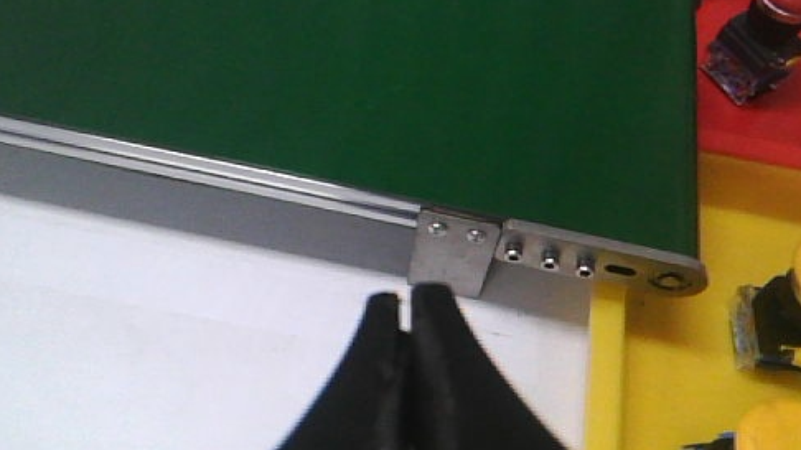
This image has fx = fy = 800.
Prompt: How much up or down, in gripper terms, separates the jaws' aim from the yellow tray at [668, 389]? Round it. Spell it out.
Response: Down by fifteen centimetres

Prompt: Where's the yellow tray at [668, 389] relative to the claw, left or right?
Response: Right

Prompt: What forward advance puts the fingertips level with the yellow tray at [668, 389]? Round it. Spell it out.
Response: Nineteen centimetres

